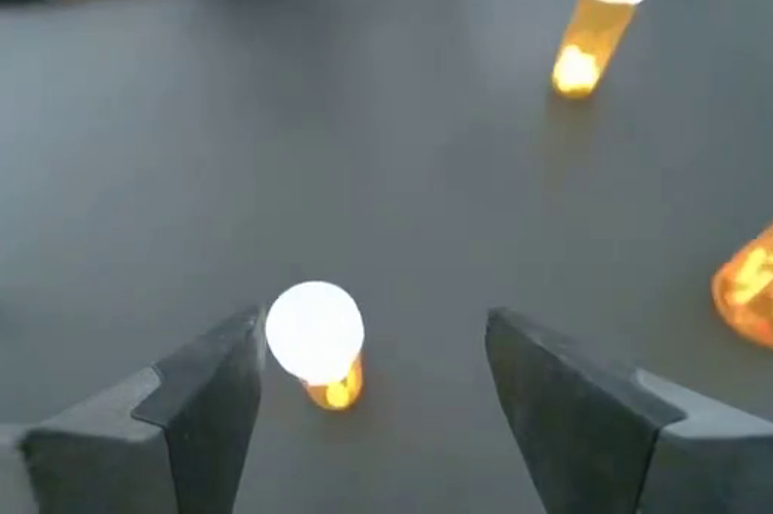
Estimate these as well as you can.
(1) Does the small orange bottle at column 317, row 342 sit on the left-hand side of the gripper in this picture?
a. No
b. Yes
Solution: b
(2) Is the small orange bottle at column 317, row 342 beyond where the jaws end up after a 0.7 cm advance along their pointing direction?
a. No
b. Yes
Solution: b
